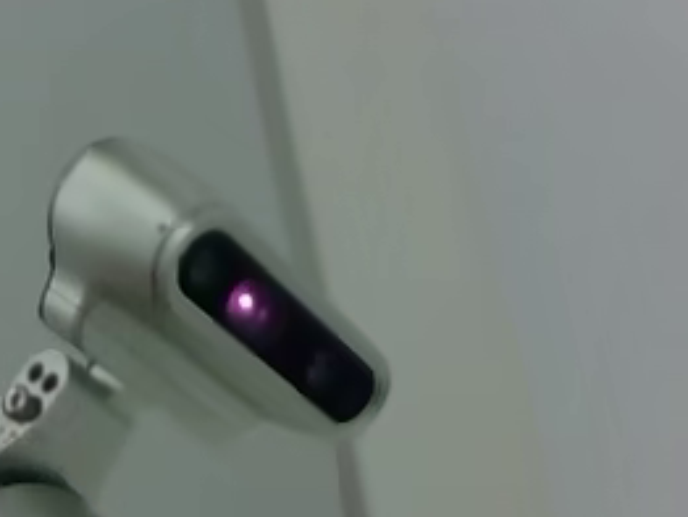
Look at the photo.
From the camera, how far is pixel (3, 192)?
I'd estimate 1.4 meters.
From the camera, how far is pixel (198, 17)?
I'd estimate 1.4 meters.
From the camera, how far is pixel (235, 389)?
I'd estimate 0.4 meters.
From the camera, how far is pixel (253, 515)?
I'd estimate 1.4 meters.
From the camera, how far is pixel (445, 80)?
I'd estimate 1.0 meters.
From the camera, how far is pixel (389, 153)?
I'd estimate 1.1 meters.
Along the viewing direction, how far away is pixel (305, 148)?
About 1.3 meters from the camera.
